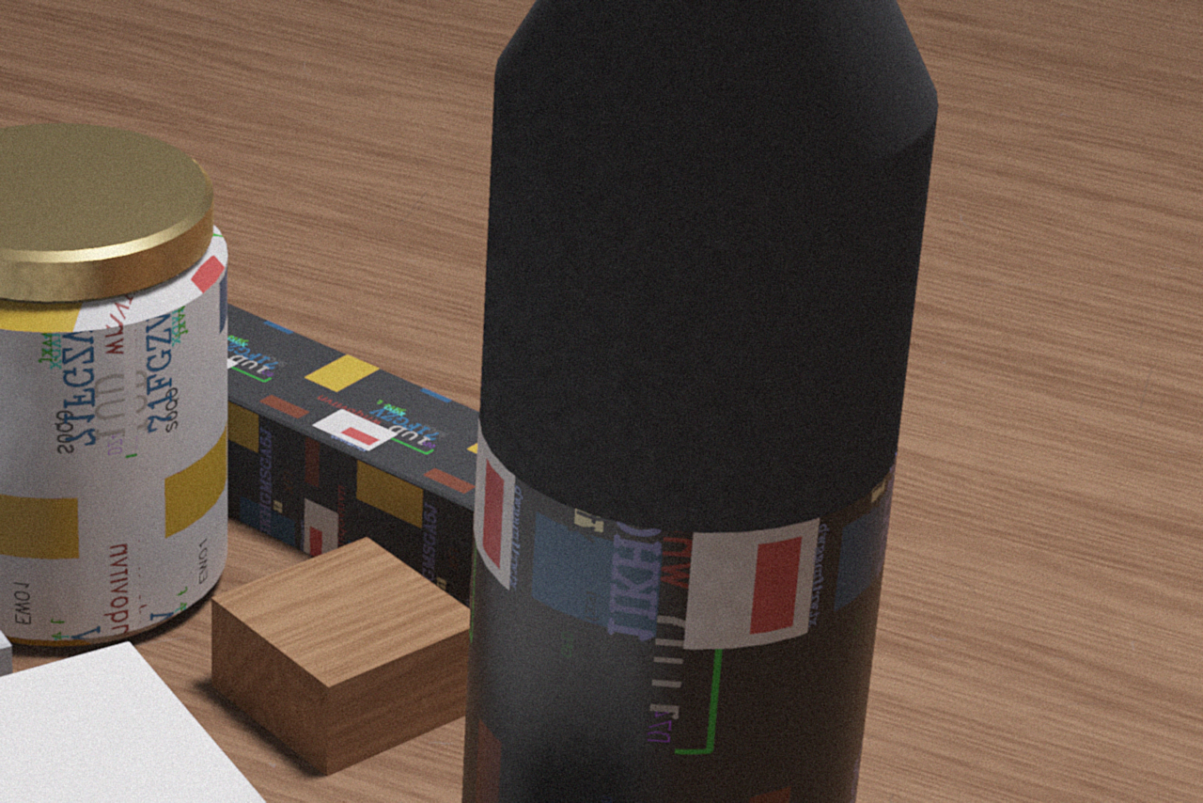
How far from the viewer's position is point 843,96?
23.33 inches

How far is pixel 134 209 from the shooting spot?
32.13 inches

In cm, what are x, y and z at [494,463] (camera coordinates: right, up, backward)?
(-2.2, -1.3, -64.6)

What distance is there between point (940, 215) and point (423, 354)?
21.5 cm

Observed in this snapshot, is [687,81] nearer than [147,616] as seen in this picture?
Yes

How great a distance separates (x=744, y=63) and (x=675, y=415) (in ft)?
0.234

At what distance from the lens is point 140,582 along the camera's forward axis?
843 millimetres

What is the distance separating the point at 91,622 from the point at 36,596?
0.055ft

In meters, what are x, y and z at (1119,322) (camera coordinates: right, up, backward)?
(0.173, 0.026, -1.054)

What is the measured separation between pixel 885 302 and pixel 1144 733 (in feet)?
0.874

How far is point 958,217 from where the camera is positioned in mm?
1118

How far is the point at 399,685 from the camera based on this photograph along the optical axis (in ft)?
2.660

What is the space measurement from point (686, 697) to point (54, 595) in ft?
0.828

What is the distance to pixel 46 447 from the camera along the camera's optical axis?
813 millimetres

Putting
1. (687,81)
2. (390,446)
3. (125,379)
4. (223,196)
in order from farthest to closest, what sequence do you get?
1. (223,196)
2. (390,446)
3. (125,379)
4. (687,81)

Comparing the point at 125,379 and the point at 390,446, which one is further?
the point at 390,446

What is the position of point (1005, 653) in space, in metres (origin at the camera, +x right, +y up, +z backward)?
(0.112, -0.070, -0.875)

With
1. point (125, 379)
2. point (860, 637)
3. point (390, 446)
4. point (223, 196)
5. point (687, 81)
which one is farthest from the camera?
point (223, 196)

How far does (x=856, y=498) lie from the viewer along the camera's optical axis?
0.638 m

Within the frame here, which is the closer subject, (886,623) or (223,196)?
(886,623)

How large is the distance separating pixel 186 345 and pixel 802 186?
274 millimetres

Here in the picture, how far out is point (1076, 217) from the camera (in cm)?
112.4

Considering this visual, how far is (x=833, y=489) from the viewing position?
0.630 meters
